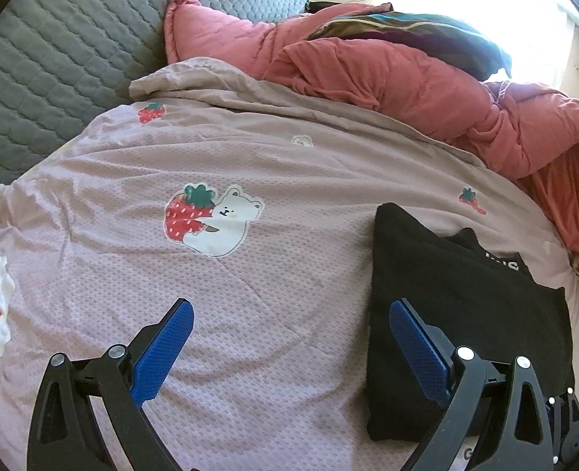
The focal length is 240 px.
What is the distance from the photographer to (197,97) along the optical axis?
0.37 meters

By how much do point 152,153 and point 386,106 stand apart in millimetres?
401

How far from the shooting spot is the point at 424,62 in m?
0.35

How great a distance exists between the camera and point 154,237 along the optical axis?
20.0 centimetres

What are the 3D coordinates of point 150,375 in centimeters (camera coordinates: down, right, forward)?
(4.9, -4.9, 6.4)

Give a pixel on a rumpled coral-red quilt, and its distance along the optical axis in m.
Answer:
(427, 87), 0.349 m

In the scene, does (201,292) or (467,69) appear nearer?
(201,292)

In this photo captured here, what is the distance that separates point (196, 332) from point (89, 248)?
14.0 cm

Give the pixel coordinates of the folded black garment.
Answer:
(467,299)

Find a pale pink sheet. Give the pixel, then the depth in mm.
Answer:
[250, 339], 161 mm

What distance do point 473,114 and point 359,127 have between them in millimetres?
263

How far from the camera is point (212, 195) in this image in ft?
0.79

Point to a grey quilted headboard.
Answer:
[54, 63]

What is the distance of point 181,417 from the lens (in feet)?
0.35

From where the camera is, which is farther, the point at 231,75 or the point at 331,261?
the point at 231,75

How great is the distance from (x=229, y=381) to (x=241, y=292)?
0.232 feet

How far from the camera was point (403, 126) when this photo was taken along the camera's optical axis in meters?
0.38

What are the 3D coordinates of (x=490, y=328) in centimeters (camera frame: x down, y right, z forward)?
(9.5, 20.4, 17.0)

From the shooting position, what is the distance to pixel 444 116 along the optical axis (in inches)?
14.18

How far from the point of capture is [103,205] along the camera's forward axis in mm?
205
